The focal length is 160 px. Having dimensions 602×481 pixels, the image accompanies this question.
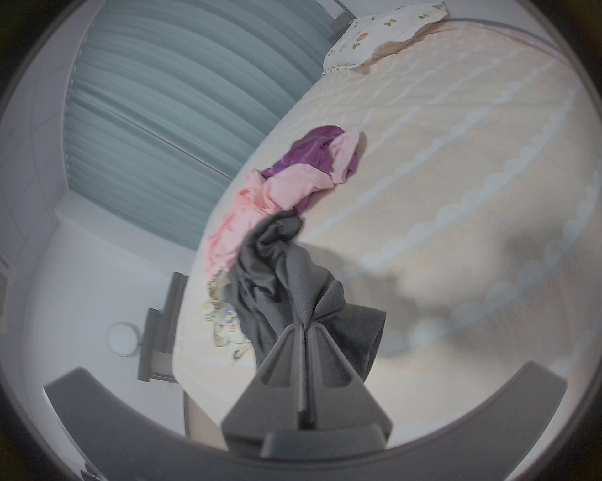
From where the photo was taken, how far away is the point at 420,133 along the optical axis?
14.8cm

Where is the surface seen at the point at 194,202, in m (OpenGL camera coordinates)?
(-1.308, 0.483, -1.770)

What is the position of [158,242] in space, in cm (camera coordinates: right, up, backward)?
(-224.5, -2.7, -206.5)

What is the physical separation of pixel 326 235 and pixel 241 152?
61.68 inches

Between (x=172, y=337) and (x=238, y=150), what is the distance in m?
2.458

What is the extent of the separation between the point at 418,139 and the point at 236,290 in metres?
0.327

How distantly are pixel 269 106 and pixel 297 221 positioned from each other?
139.3 centimetres

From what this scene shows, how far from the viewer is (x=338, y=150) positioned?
0.234m

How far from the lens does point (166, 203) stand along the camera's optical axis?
1711 millimetres

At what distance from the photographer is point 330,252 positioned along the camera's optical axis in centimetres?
19.4

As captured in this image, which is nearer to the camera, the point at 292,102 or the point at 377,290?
the point at 377,290

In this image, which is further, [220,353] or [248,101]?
[248,101]

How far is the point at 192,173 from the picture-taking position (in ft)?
4.812

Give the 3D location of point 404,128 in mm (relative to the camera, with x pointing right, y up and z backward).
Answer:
(141, 153, -169)

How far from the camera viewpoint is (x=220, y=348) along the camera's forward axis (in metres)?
0.318

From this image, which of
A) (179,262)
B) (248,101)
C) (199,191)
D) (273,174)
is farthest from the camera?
(179,262)

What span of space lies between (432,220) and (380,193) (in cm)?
6.7

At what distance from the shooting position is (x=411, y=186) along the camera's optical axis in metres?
0.142

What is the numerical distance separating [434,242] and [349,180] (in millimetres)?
141

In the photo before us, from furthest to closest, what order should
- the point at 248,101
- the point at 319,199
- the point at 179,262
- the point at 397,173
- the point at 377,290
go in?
the point at 179,262 → the point at 248,101 → the point at 319,199 → the point at 397,173 → the point at 377,290

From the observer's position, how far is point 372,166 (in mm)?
191

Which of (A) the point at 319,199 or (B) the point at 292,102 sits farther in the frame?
(B) the point at 292,102

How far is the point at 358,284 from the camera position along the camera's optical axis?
151mm
